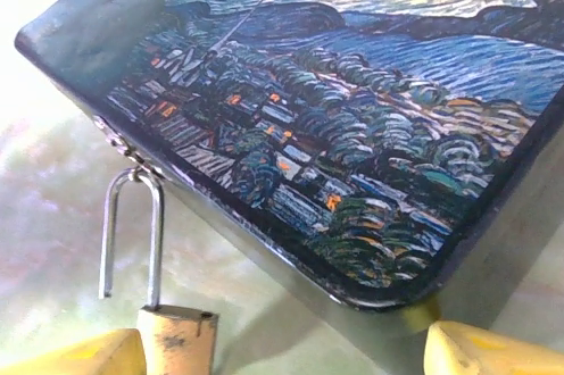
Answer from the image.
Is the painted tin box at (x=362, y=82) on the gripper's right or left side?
right
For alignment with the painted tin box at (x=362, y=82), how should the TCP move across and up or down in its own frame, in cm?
right: 2.2 cm / up: 4.4 cm
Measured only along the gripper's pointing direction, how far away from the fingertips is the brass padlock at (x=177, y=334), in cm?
5.8 cm
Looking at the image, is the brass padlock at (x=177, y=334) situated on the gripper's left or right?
left
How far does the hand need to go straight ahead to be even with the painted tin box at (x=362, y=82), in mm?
51 mm
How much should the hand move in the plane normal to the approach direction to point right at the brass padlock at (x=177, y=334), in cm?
left: 3.9 cm / down: 5.5 cm
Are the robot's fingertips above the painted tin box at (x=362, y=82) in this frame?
no
